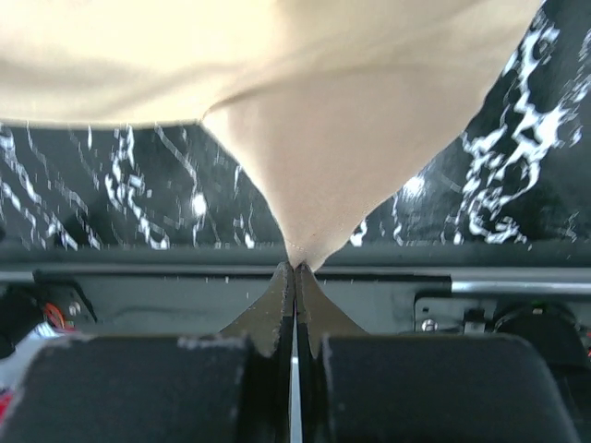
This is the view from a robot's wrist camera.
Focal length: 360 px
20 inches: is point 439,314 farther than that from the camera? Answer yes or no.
No
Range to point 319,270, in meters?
0.364
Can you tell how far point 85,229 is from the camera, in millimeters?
404
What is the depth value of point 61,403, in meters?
0.030
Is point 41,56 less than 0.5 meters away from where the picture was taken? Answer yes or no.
Yes
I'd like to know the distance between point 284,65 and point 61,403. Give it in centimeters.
25.7
